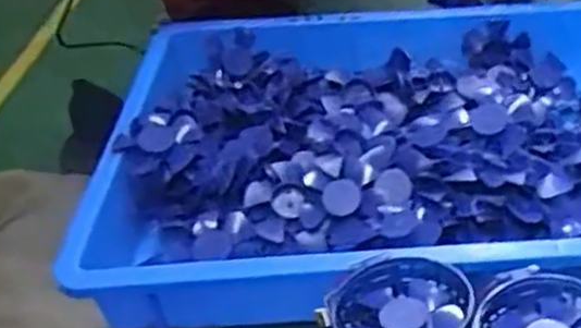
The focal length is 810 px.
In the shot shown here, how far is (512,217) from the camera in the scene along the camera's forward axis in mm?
585

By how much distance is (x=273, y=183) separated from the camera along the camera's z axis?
691mm

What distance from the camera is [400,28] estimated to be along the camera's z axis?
32.30 inches

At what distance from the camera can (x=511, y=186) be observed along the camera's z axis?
589mm

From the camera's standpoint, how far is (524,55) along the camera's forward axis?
80.0 centimetres

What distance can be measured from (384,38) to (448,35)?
0.066 meters

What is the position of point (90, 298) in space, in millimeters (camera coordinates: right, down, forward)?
(-138, 94, 604)

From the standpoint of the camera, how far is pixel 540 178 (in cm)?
57.9

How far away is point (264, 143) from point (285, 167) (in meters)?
0.040

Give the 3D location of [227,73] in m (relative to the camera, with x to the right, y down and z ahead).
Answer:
(-0.059, -0.089, 0.813)

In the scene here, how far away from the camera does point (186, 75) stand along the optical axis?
2.630 ft

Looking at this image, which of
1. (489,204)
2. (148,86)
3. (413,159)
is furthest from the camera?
(148,86)

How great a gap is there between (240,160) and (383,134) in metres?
0.126

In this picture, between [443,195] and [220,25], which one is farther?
[220,25]

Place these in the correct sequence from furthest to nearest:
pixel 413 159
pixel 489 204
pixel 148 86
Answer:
pixel 148 86
pixel 413 159
pixel 489 204

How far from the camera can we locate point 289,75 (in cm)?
82.5

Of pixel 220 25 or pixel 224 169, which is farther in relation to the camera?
pixel 220 25

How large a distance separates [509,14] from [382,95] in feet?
0.547

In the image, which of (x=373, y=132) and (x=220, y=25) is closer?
(x=373, y=132)

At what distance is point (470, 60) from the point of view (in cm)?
80.5

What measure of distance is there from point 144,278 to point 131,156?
0.145 m

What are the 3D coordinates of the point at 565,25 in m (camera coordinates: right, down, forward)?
(0.282, -0.143, 0.798)

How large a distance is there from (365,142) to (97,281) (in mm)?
240
